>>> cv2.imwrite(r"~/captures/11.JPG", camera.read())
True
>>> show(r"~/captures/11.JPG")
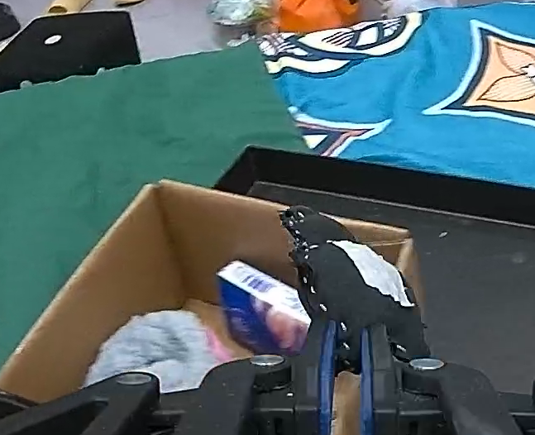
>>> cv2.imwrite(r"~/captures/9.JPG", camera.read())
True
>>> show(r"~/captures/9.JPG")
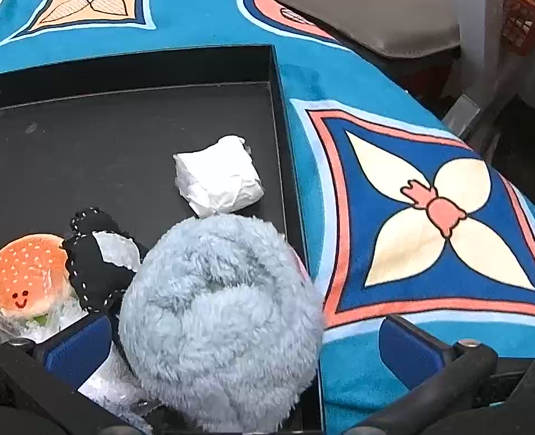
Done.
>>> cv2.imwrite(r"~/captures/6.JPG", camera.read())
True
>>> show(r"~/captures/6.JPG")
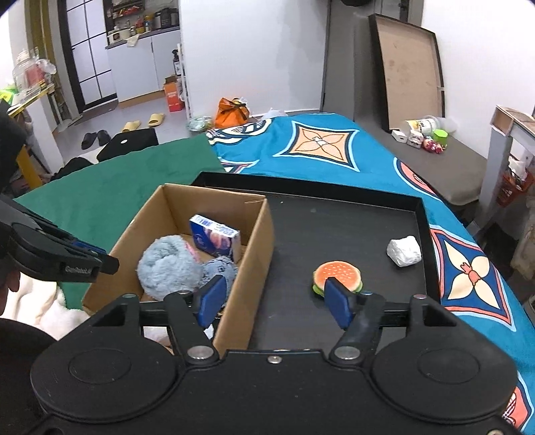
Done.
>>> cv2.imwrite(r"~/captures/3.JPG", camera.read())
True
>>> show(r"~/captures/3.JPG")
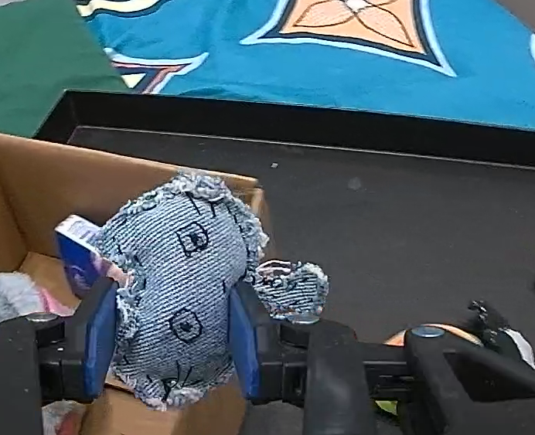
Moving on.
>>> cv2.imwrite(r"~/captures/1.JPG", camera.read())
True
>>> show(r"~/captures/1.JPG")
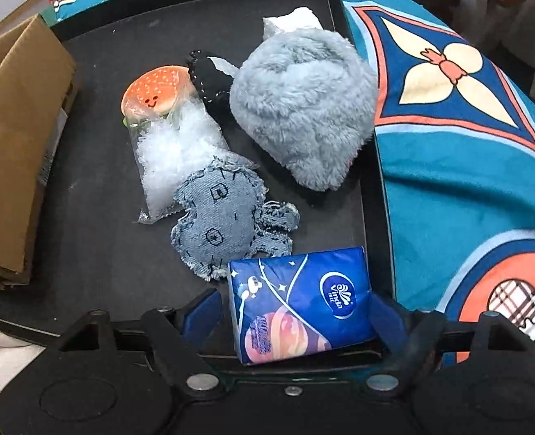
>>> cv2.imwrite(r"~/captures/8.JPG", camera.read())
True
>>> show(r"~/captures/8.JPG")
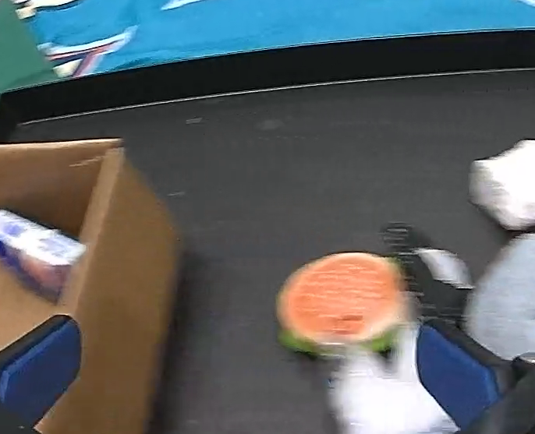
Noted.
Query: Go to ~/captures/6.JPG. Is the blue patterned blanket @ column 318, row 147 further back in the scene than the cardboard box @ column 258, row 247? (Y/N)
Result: Y.
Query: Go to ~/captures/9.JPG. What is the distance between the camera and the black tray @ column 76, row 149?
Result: Approx. 27 cm.
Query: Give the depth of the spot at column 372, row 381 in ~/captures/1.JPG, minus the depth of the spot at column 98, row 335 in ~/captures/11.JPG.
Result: -27 cm.
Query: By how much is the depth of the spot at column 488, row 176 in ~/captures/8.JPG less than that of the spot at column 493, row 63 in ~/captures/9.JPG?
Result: 17 cm.
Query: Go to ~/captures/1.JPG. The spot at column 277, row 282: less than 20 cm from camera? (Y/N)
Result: Y.
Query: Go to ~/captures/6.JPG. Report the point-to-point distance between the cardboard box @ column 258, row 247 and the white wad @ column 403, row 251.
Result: Approx. 21 cm.
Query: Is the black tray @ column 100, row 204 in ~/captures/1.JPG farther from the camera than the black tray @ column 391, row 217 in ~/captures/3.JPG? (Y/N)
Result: N.
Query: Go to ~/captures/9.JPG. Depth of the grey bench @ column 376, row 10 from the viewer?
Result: Approx. 47 cm.
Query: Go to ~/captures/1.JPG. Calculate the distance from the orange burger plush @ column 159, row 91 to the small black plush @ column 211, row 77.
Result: Approx. 4 cm.
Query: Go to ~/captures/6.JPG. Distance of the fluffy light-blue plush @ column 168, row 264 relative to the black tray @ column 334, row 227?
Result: Approx. 25 cm.
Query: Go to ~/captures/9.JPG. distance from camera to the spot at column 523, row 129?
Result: Approx. 59 cm.
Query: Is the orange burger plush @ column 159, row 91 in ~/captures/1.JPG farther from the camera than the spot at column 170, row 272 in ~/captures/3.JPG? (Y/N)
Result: Y.
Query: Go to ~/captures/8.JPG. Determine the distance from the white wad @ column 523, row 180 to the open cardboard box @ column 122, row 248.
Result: Approx. 20 cm.
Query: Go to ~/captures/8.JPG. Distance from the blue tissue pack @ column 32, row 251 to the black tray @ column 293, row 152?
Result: Approx. 17 cm.
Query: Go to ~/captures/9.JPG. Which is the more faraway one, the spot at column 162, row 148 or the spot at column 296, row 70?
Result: The spot at column 296, row 70.
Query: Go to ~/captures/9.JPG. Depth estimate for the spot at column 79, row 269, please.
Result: Approx. 18 cm.
